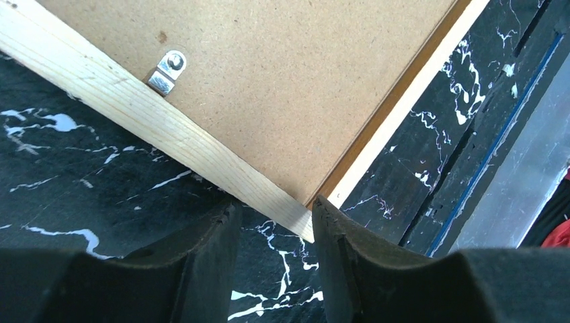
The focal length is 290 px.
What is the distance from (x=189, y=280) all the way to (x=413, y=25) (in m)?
0.183

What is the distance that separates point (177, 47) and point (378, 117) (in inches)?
4.83

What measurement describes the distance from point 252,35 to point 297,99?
0.038 meters

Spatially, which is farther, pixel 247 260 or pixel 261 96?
pixel 247 260

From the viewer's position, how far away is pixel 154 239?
0.132 meters

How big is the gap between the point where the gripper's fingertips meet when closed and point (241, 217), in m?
0.020

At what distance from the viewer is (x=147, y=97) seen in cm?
10.3

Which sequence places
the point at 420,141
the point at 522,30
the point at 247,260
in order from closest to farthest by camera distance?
1. the point at 247,260
2. the point at 420,141
3. the point at 522,30

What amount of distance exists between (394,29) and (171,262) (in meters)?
0.167

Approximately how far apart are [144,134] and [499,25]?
0.949 feet

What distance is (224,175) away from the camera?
0.132 meters

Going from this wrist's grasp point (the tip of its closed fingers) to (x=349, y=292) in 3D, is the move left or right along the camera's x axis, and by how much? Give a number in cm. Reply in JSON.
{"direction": "right", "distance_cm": 1.9}

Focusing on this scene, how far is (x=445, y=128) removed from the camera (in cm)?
25.3

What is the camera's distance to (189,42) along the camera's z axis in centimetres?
10.9

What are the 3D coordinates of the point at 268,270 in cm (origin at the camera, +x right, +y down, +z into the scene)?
(-0.7, 6.8, 18.6)

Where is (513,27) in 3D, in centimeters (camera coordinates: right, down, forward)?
(21.0, -12.2, 25.7)

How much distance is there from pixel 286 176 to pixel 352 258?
0.090m

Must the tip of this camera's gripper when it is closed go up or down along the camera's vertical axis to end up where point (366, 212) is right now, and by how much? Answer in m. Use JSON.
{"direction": "down", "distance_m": 0.020}

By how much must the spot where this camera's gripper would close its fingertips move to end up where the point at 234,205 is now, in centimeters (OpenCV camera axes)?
(-1.8, 0.0, -2.1)

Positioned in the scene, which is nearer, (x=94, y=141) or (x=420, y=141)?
(x=94, y=141)

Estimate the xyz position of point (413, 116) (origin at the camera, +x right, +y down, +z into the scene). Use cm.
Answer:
(10.0, -3.6, 21.7)

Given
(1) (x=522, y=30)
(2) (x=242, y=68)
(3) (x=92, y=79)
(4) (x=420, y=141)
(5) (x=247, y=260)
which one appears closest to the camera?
(3) (x=92, y=79)

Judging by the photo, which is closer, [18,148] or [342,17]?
[18,148]

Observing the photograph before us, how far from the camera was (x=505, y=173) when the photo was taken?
400 mm

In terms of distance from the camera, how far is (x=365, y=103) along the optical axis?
0.566 ft

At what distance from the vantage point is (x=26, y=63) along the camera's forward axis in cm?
8.2

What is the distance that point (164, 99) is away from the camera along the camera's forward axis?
0.107 m
